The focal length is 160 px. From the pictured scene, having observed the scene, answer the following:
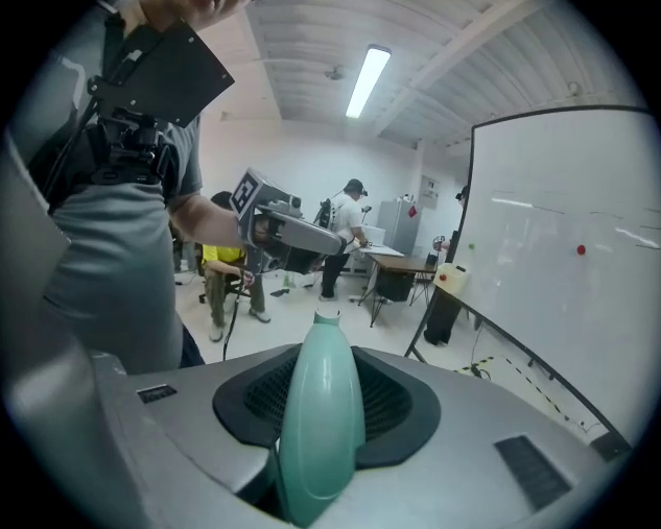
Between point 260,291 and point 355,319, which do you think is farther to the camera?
point 355,319

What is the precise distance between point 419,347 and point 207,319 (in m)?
2.76

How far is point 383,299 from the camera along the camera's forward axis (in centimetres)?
284.6

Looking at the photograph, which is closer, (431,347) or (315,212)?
(431,347)

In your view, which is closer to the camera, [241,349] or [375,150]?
[241,349]

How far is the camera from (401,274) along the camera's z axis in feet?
9.06

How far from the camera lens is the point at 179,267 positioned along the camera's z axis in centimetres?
257.9

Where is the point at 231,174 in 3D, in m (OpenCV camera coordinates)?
(-2.198, -1.993, 2.876)

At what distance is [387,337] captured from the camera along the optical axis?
1943 mm

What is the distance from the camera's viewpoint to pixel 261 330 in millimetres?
1768

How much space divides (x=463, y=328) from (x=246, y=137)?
226.71 inches

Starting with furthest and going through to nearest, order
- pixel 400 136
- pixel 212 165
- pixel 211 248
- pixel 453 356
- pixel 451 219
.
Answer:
pixel 451 219 > pixel 400 136 > pixel 212 165 > pixel 453 356 > pixel 211 248

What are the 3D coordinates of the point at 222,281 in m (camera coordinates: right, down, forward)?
(-1.140, 0.182, 1.485)

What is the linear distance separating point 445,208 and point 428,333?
11.664ft

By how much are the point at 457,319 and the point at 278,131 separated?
5.34 m

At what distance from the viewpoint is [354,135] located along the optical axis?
3.04m

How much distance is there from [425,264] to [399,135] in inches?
135.02

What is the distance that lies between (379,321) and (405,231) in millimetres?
1954

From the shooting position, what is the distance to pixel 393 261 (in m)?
2.01

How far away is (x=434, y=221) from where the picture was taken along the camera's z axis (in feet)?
12.17

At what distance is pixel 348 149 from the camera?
3122 millimetres

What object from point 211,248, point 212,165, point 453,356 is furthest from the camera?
point 212,165

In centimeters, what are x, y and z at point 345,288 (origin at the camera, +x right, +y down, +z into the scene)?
(29.9, 49.3, 321.6)
